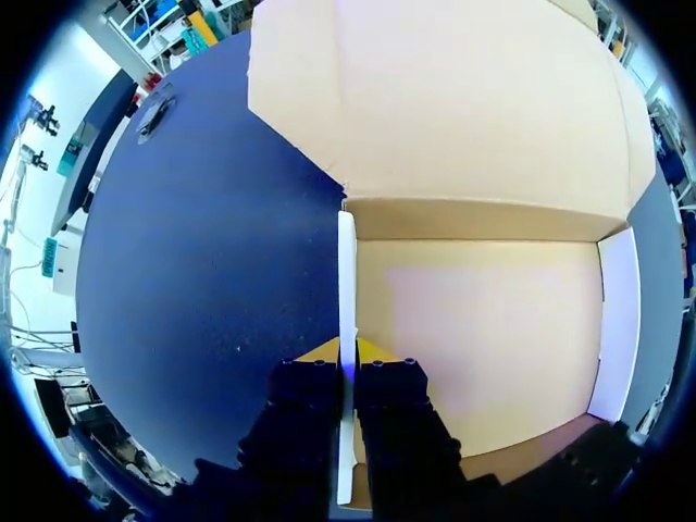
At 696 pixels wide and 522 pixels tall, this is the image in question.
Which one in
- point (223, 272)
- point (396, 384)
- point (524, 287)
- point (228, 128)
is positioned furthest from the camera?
point (228, 128)

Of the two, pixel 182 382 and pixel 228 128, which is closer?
pixel 182 382

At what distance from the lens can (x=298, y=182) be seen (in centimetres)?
13.6

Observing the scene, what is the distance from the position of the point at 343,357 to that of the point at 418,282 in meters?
0.053

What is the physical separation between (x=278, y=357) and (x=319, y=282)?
4.9 cm

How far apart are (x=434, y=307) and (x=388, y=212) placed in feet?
0.173

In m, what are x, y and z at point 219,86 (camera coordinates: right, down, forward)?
(-0.162, -0.209, 0.192)

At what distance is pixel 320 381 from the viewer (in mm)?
70

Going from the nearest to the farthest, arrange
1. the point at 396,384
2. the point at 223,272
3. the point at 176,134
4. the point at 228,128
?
the point at 396,384
the point at 223,272
the point at 228,128
the point at 176,134

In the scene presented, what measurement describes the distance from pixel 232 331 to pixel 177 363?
6.8 centimetres

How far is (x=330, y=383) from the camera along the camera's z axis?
2.74 inches

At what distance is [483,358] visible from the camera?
0.098 m

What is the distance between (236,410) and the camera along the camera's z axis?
109 millimetres

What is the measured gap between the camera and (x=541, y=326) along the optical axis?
0.309 feet

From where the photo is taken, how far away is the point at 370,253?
0.391ft

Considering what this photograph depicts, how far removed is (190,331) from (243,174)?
11.8 cm

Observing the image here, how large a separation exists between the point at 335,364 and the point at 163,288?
0.508 ft

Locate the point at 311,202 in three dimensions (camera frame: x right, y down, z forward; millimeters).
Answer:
(-22, -31, 131)

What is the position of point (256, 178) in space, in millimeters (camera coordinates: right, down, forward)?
(-64, -52, 142)

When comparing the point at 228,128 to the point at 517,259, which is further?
the point at 228,128

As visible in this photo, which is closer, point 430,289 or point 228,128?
point 430,289

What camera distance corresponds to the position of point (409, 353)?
0.343ft

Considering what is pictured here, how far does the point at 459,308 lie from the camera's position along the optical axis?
0.106 m
